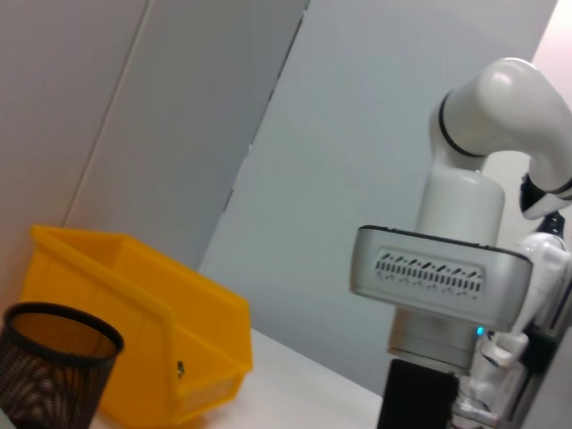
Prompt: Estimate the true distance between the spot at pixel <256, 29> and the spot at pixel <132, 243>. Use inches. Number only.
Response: 15.0

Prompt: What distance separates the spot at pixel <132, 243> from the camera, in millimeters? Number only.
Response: 644

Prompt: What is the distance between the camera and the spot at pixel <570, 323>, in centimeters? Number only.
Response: 188.6

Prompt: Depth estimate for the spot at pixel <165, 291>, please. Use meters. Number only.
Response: 0.615

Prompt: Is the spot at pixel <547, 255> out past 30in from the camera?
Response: Yes.

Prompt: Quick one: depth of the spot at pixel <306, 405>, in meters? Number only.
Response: 0.701

